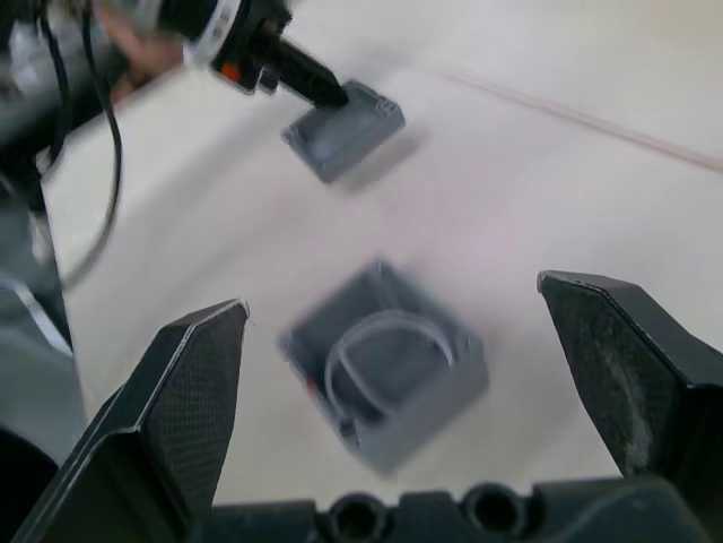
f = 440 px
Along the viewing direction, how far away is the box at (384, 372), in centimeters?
It's about 21.1 centimeters away.
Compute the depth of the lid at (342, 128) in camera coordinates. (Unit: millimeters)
It's 335 millimeters away.
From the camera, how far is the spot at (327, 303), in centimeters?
The spot at (327, 303) sits about 22.0 centimeters away.
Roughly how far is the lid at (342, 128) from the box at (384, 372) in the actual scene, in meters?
About 0.201 meters apart.
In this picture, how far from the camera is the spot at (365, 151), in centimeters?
32.5 centimeters from the camera.
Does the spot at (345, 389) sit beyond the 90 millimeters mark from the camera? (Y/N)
Y
